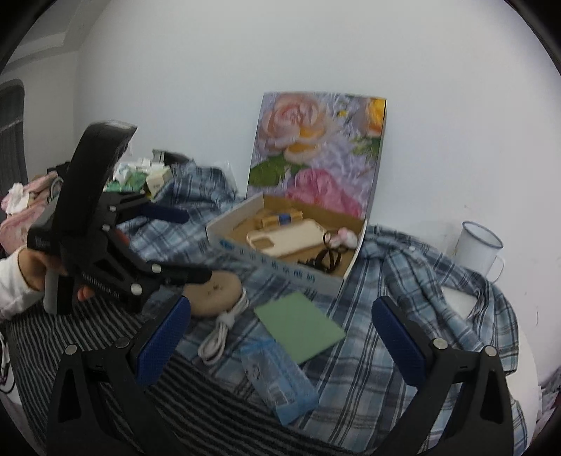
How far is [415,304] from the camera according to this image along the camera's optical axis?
24.3 cm

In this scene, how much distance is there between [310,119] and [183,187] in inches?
13.49

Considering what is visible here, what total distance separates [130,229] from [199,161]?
0.371 metres

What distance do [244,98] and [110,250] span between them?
531mm

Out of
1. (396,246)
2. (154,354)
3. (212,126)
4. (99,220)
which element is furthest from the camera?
(212,126)

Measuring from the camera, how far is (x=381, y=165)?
0.421 metres

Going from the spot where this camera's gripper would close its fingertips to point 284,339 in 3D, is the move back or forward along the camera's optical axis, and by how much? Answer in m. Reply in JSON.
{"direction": "forward", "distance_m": 0.089}

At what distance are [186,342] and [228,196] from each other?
364 millimetres

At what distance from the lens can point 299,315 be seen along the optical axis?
0.820 feet

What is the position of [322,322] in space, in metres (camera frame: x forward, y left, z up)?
(0.238, -0.051, -0.104)

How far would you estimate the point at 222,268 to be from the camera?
31.7 cm

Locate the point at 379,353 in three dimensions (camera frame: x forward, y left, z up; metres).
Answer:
(0.198, -0.114, -0.135)

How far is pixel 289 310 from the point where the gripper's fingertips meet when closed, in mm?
142

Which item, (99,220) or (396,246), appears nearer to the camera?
(99,220)

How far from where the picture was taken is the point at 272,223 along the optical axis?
40.0cm

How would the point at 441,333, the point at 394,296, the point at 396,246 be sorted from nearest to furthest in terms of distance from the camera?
the point at 441,333 → the point at 394,296 → the point at 396,246

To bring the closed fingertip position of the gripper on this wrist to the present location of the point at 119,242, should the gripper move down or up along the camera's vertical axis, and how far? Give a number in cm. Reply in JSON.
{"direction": "up", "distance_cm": 3.0}

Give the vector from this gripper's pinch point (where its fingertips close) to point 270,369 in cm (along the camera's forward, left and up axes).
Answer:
(3.4, 0.9, -8.3)

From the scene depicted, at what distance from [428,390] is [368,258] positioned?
33.7cm

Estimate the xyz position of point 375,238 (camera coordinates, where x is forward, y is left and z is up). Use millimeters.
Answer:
(374, -179, -7)

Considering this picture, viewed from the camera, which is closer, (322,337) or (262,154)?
(322,337)

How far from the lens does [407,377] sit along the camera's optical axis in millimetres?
62

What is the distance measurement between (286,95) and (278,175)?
0.200m

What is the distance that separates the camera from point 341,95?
1.224ft

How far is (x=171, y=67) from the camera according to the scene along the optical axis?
0.551m

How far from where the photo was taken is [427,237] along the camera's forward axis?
0.429 m

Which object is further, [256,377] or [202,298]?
[202,298]
